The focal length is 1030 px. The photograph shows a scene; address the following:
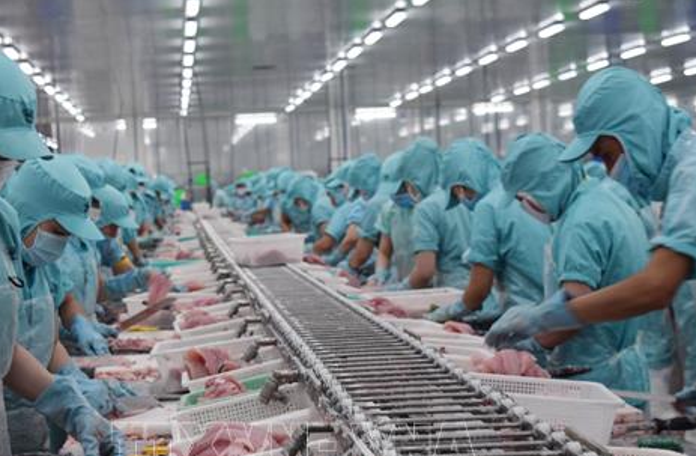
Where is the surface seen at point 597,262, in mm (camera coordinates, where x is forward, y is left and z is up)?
(4626, -1102, -154)

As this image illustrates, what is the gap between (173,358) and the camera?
4559 mm

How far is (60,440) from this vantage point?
4744mm

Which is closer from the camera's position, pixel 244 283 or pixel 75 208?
pixel 75 208

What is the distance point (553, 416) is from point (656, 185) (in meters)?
1.63

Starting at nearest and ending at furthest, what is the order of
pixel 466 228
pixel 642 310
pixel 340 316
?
pixel 642 310 < pixel 340 316 < pixel 466 228

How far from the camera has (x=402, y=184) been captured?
909 cm

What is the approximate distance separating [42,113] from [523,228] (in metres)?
18.0

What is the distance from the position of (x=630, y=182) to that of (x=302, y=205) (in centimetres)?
1156

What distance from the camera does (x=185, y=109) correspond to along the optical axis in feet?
94.0

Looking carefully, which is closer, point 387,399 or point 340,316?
point 387,399

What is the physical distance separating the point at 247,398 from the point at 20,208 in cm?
151

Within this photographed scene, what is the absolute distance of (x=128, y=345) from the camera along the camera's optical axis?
592cm

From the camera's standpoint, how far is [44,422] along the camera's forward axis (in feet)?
13.6

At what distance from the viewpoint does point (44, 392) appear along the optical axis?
345 cm

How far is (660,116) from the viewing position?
14.3ft

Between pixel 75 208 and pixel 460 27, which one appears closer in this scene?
pixel 75 208

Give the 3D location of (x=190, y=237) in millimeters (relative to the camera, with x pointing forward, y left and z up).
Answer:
(15517, 2386, -136)

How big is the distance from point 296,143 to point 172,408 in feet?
86.7

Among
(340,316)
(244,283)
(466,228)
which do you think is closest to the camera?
(340,316)

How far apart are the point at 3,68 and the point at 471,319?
152 inches

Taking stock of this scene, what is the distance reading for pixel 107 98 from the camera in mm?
25575

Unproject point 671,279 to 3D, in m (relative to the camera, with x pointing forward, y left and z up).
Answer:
(3.95, -1.21, -0.19)
